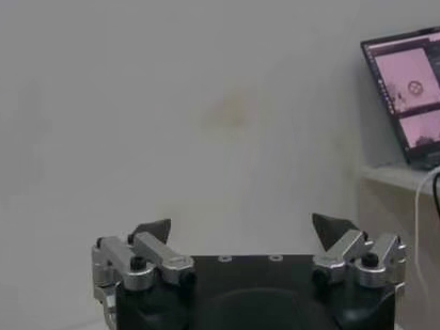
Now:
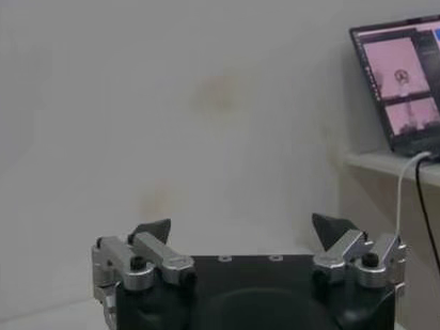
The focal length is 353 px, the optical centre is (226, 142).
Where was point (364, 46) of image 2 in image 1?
[376, 59]
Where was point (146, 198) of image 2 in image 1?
[163, 217]
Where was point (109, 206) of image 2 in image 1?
[127, 226]
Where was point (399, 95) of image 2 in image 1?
[414, 107]
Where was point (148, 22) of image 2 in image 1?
[161, 45]
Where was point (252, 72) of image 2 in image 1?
[264, 89]
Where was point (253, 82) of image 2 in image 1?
[265, 99]
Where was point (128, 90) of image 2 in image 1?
[143, 111]
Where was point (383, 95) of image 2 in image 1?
[397, 108]
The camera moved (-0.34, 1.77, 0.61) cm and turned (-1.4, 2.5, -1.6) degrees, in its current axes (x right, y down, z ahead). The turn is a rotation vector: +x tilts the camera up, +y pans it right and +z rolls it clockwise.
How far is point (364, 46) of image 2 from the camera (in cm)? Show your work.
Match in image 1: (376, 59)
Lens distortion: small
With the camera's turn undone = (376, 59) rotated by (1.4, -2.5, 1.6) degrees = (361, 55)
Parallax in y = 55 − 46 = 9 px, too small to triangulate
Depth by eye ≈ 70.1 cm
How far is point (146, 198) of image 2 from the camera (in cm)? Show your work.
Match in image 1: (163, 217)
Lens distortion: small
With the camera's turn undone = (163, 217) rotated by (1.4, -2.5, 1.6) degrees = (145, 207)
Parallax in y = 207 − 198 = 9 px, too small to triangulate
Depth by eye ≈ 64.9 cm
